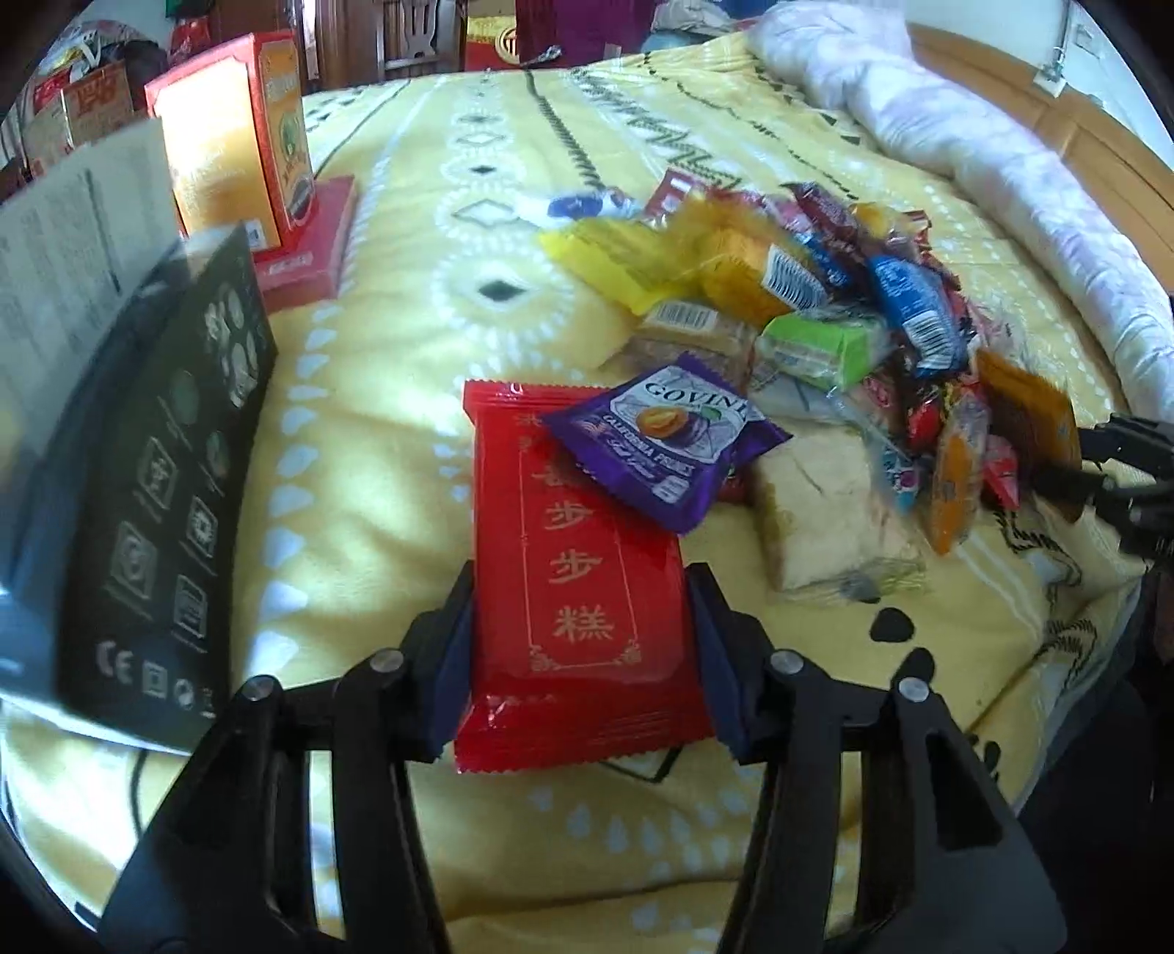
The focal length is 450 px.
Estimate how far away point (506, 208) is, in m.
0.259
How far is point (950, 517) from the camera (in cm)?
13.1
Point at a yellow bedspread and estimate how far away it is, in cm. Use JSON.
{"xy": [356, 525], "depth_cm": 12.6}
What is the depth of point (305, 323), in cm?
18.2
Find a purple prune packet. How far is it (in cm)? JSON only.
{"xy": [662, 439], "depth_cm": 12.3}
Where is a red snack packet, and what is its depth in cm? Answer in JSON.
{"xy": [585, 664], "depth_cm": 9.2}
